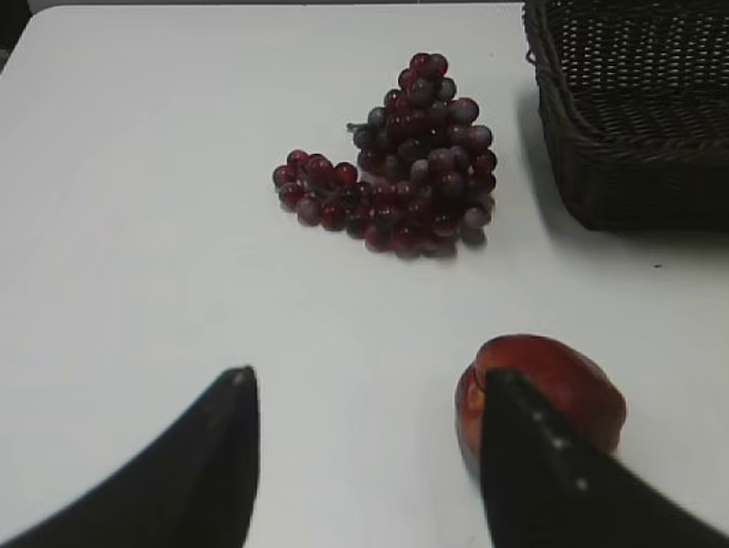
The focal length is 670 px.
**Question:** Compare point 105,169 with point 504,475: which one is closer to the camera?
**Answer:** Point 504,475.

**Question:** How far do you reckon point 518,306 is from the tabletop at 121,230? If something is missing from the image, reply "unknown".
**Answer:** 279 mm.

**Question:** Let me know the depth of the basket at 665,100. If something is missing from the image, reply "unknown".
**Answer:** 543 mm.

